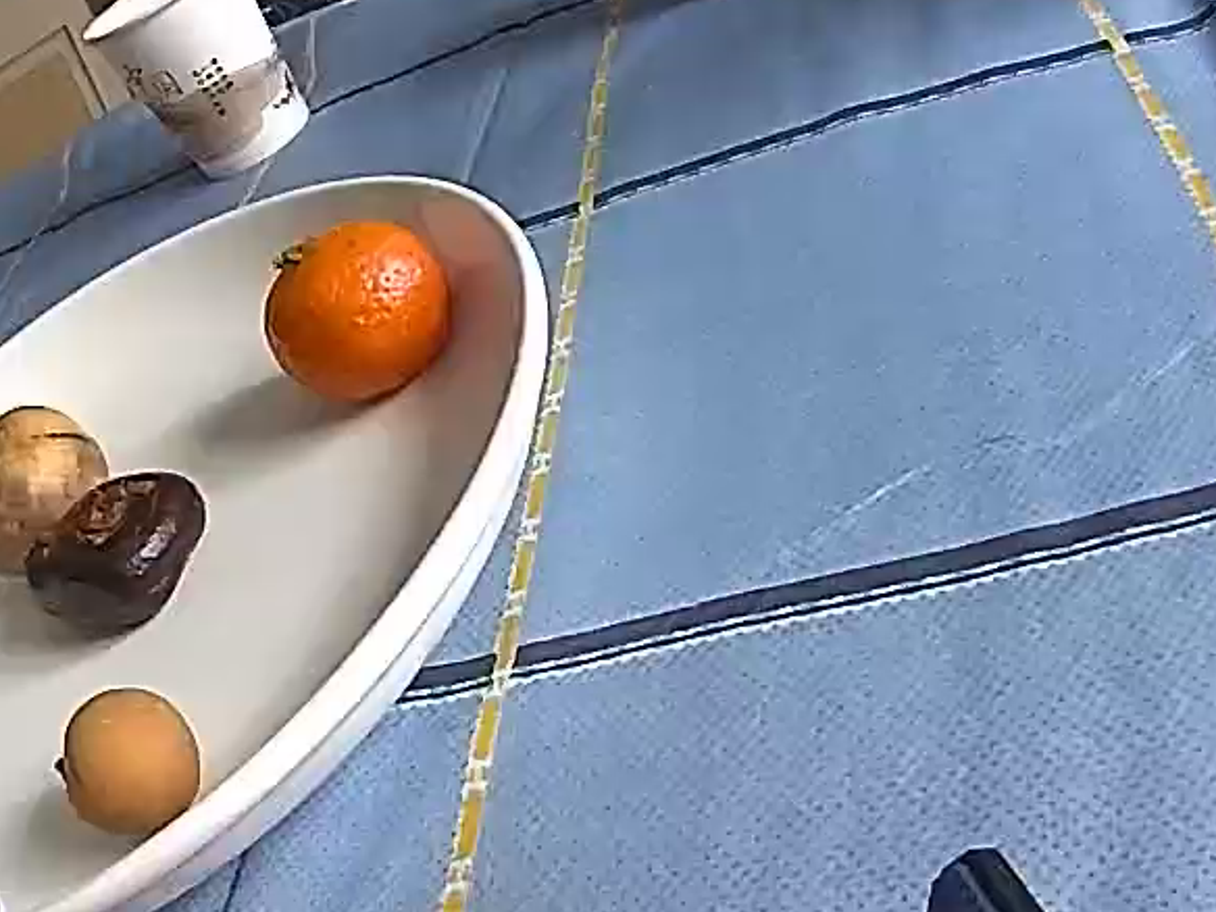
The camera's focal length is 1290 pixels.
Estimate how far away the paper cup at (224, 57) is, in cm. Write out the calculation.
Real span ≈ 5.9 cm
Endpoints: (148, 108), (270, 27)
Apparent span = √((270 - 148)² + (108 - 27)²) = 146 px
Distance from the camera = focal length · real span / apparent span = 1290 · 5.9 / 146 = 52.1 cm
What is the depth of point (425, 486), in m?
0.285
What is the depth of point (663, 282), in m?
0.311
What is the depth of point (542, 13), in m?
0.486
